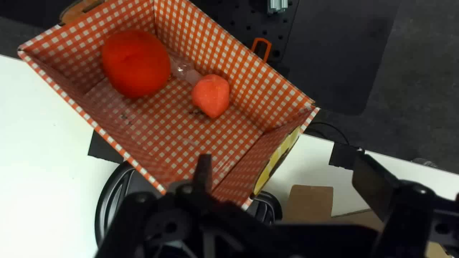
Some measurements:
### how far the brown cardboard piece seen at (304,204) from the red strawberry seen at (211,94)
7.4 inches

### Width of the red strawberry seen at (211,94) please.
1.9 inches

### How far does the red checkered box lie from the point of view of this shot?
13.6 inches

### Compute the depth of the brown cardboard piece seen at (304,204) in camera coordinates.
13.5 inches

